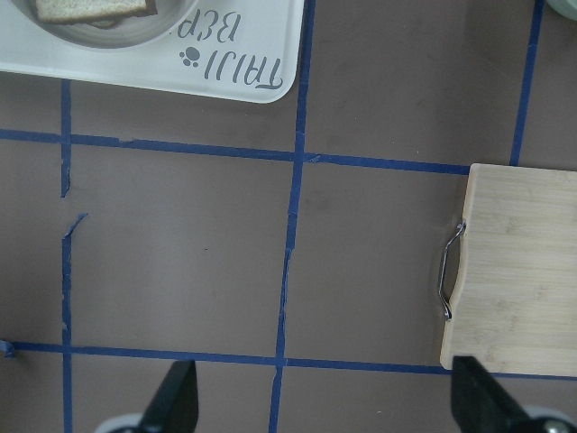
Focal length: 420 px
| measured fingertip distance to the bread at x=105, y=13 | 0.380 meters |
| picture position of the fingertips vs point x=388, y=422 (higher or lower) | higher |
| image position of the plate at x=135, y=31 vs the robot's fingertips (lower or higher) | higher |
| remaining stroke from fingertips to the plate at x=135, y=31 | 0.285 meters |
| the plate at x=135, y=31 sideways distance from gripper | 0.168 meters left |
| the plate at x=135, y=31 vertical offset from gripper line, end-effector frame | 0.214 meters up |
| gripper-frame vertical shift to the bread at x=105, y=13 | 0.219 meters up |
